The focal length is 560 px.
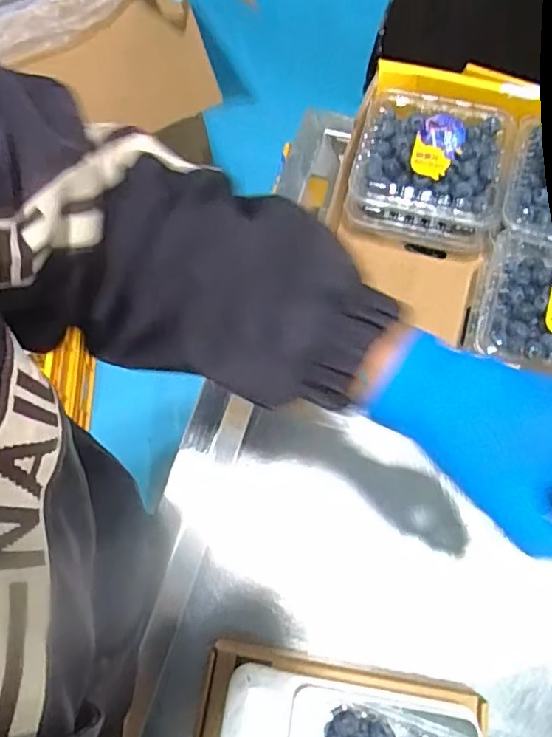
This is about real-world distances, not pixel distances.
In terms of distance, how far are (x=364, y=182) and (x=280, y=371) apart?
10.73 inches

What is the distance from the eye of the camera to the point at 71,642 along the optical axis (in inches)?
8.27

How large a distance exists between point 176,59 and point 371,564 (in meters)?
1.09

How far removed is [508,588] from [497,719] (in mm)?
131

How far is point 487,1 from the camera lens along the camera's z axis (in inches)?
55.68

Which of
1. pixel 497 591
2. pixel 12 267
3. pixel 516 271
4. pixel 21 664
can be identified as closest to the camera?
pixel 21 664

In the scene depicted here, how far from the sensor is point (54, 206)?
22.7cm

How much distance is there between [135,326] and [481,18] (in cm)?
158.3

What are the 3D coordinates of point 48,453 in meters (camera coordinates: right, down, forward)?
(-0.083, 0.031, 0.202)

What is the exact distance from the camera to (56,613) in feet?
0.66

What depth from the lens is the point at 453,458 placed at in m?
0.27

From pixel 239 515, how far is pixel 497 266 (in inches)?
18.72

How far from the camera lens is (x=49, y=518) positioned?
20.7 centimetres

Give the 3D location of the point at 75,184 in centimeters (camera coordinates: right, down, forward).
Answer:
(-8.6, -7.9, 23.9)

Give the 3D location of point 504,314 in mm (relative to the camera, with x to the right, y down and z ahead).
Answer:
(178, -42, 432)

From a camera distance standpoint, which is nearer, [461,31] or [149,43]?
[149,43]

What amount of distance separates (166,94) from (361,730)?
1.27m

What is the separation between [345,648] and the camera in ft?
2.19

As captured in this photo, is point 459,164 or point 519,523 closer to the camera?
point 519,523

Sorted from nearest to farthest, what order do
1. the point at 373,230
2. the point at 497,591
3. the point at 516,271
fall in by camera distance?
1. the point at 516,271
2. the point at 373,230
3. the point at 497,591

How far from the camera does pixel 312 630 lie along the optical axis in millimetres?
692

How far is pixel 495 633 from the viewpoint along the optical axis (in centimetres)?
61.4

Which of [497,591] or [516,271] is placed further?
[497,591]
